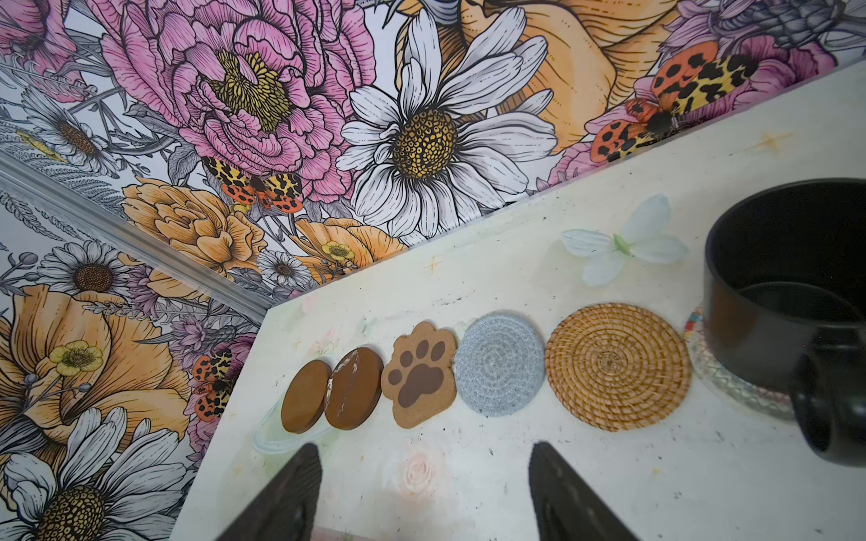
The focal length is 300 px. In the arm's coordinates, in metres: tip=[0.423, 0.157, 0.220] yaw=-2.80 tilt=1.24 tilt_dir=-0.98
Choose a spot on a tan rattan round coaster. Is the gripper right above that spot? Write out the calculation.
Tan rattan round coaster: at (618, 365)
Where the gripper would land: (585, 513)
Error right in the picture ≈ 0.059 m
Error up in the picture ≈ 0.094 m
Picture right, in the arm's axes = (cos(yaw), sin(yaw)) = (cos(-2.80), sin(-2.80)) = (-0.942, -0.335)
Picture up, in the arm's axes = (-sin(yaw), cos(yaw)) = (0.335, -0.942)
Move = error right × picture right + error up × picture up = 0.059 × (-0.942, -0.335) + 0.094 × (0.335, -0.942) = (-0.024, -0.108) m
New position = tip + move = (0.423, 0.157) + (-0.024, -0.108) = (0.399, 0.049) m
Distance to move = √((-0.024)² + (-0.108)²) = 0.111 m
Lined up (within 0.02 m)? 0.111 ≥ 0.02, so no
